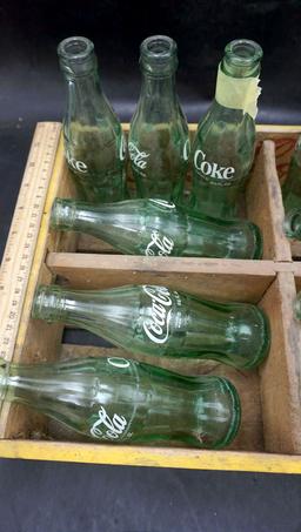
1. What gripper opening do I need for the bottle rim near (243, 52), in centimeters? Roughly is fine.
Roughly 3 centimeters.
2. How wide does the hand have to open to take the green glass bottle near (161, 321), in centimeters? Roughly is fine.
Roughly 6 centimeters.
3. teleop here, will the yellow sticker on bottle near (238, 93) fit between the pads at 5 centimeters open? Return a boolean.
True
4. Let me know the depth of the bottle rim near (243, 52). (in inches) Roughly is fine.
Roughly 23 inches.
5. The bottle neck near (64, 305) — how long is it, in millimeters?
Roughly 51 millimeters.
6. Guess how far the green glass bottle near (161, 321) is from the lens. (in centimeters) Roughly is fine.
Roughly 62 centimeters.
